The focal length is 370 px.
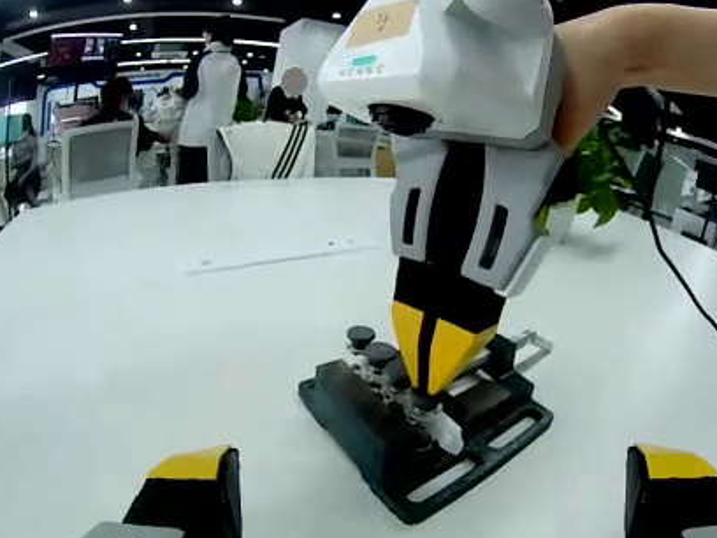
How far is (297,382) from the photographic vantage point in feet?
0.930

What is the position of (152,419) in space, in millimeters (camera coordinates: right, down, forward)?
(-154, 102, 222)

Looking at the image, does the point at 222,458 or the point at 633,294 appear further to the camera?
the point at 633,294

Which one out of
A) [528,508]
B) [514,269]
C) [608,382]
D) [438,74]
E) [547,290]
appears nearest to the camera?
[438,74]

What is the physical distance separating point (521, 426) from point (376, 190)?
874 mm

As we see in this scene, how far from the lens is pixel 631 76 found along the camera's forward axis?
127 millimetres

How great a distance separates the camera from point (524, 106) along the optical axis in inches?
4.01

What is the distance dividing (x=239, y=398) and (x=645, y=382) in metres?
0.395

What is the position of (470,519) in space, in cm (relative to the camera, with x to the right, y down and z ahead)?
(5.8, 14.4, 17.1)

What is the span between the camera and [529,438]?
225mm

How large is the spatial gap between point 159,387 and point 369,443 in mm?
179

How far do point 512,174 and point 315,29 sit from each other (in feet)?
16.239

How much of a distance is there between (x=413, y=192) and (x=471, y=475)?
0.560 feet

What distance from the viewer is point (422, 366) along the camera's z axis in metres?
0.184

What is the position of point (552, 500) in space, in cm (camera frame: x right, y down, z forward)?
(11.7, 14.8, 17.8)

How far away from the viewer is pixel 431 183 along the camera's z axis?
166 millimetres

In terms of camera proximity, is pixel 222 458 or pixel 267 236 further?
pixel 267 236

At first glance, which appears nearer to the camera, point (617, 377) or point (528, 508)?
point (528, 508)

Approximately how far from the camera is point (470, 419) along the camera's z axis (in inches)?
8.61

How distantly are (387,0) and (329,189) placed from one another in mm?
923

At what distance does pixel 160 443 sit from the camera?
20.3cm

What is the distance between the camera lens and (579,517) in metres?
0.161

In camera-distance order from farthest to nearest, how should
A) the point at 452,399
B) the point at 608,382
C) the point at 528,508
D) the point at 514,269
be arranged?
the point at 608,382 → the point at 452,399 → the point at 528,508 → the point at 514,269
